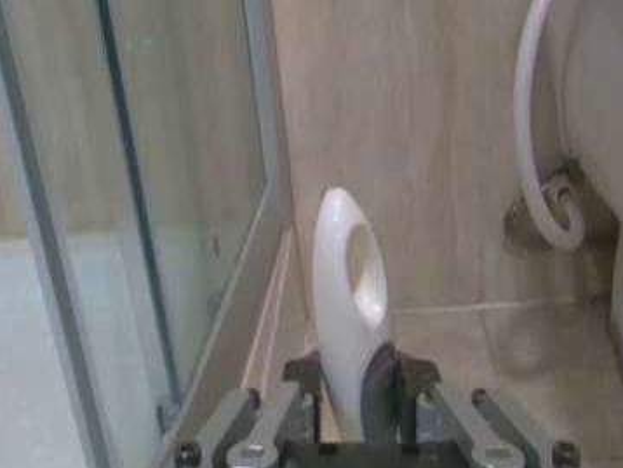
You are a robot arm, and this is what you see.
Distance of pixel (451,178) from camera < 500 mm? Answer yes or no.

No

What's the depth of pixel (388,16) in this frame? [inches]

About 27.5 in.

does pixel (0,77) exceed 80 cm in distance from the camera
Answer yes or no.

No

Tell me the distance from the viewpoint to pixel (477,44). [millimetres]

720 mm from the camera.

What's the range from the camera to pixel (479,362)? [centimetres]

Around 80.2 cm.

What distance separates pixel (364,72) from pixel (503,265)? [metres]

Around 0.292 m, point to point.

